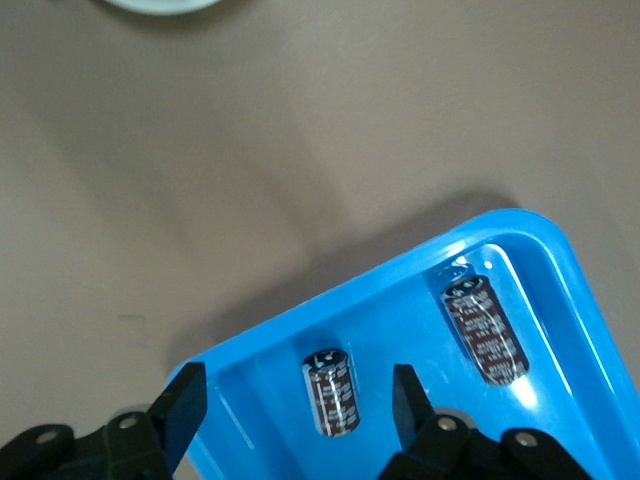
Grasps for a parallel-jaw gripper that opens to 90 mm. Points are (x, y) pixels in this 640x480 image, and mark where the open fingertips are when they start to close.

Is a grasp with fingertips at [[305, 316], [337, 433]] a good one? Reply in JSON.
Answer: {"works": false, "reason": "blocked"}

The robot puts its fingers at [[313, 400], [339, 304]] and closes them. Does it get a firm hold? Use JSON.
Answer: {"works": false, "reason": "finger_hits_object"}

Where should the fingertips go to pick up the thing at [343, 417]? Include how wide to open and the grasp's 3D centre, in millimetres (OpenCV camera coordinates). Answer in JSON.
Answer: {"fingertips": [[296, 389], [371, 376]], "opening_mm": 51, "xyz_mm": [7, 93, 258]}

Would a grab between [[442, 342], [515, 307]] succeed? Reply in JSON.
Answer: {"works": true}

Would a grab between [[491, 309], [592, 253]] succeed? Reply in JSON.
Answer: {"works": false, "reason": "finger_hits_object"}

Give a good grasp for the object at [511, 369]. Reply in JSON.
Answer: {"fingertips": [[440, 341], [516, 306]]}

